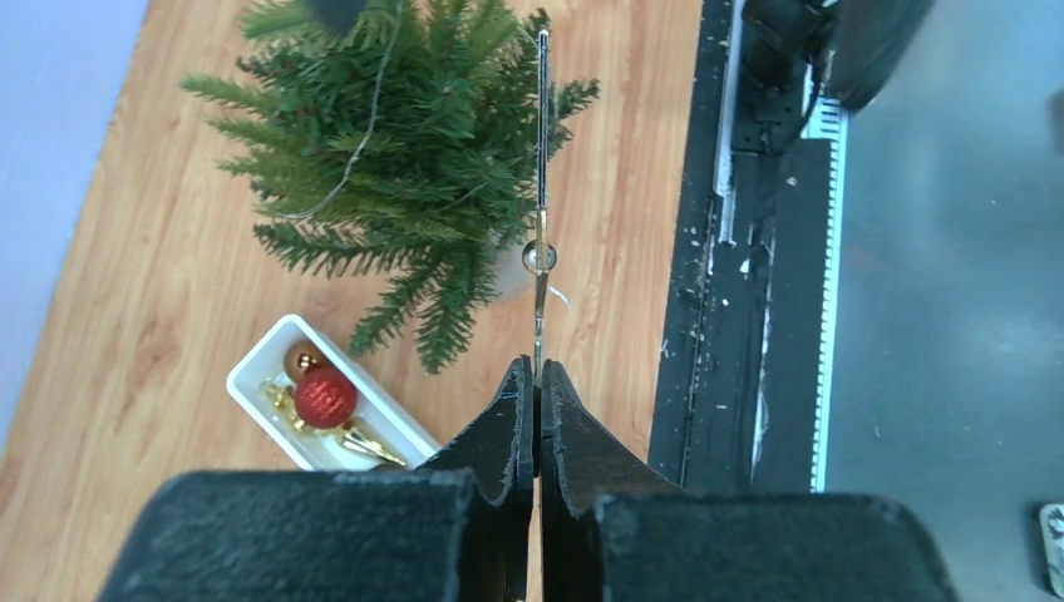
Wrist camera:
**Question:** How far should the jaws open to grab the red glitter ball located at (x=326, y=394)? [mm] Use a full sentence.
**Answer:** A grasp on the red glitter ball located at (x=326, y=394) requires a jaw opening of about 58 mm.

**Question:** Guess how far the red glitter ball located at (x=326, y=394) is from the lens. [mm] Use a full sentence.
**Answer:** The picture puts the red glitter ball located at (x=326, y=394) at a depth of 500 mm.

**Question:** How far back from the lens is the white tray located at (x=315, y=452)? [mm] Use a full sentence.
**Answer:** The range from the camera to the white tray located at (x=315, y=452) is 533 mm.

